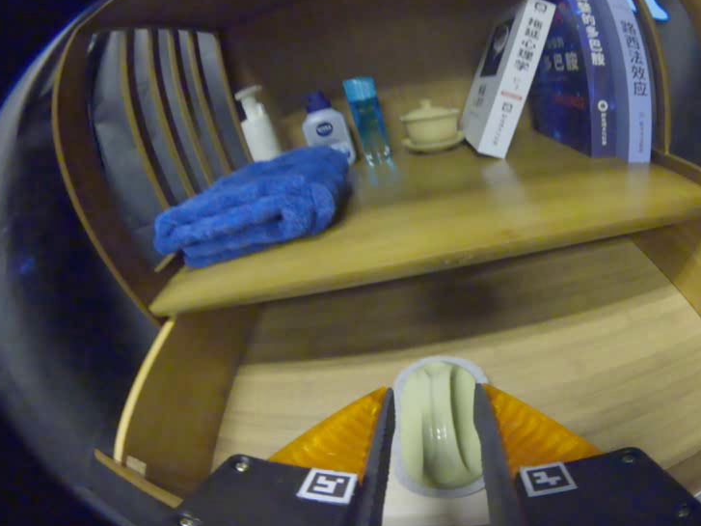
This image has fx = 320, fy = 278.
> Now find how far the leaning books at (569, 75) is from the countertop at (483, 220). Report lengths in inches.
9.9 inches or so.
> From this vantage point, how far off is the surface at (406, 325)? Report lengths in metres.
Close to 0.300 metres.
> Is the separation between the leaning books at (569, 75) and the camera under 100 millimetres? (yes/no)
No
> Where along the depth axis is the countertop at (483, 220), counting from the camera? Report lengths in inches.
It's roughly 8.1 inches from the lens.
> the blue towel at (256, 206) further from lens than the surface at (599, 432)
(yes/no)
Yes
